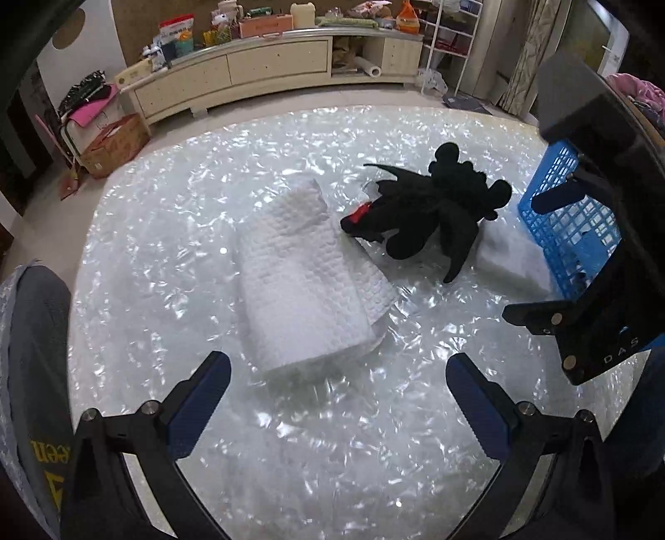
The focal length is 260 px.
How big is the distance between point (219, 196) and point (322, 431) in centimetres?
24.7

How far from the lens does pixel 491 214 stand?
0.651ft

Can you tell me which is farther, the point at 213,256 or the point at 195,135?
the point at 195,135

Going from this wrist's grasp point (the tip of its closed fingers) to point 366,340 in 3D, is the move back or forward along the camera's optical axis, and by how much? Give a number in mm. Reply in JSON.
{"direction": "forward", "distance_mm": 24}

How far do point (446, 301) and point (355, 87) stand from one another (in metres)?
1.610

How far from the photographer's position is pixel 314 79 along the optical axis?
3.765ft

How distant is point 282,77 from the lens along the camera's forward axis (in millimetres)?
1079

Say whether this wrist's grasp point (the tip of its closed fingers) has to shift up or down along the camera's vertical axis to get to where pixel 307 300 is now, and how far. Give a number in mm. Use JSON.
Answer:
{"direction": "up", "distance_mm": 20}

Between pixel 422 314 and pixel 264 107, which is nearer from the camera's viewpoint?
pixel 422 314

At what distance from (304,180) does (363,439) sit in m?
0.249

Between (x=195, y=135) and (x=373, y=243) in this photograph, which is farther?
(x=195, y=135)

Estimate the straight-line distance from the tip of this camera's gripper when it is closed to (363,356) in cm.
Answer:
6.0

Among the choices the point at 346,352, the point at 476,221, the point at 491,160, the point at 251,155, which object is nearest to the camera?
the point at 346,352

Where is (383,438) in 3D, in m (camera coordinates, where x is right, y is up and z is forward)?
(0.034, -0.116, 0.155)

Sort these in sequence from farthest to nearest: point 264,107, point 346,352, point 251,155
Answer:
1. point 264,107
2. point 251,155
3. point 346,352

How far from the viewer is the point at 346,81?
1211mm

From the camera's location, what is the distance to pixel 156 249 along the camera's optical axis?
0.215m

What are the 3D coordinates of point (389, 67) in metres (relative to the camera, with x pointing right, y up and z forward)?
(0.334, 1.325, 1.176)

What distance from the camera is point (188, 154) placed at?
0.282 meters

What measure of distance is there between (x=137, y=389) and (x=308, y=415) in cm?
15.3

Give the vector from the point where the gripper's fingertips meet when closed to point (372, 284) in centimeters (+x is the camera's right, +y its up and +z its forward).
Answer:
(2.5, 3.0, 4.3)

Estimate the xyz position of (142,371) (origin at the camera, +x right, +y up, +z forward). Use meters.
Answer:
(-0.168, -0.082, 0.162)

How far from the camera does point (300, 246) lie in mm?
179

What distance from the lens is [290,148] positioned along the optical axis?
11.25 inches

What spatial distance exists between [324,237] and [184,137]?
1.341 m

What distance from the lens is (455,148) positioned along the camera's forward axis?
0.709 ft

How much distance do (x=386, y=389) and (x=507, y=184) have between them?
0.204 metres
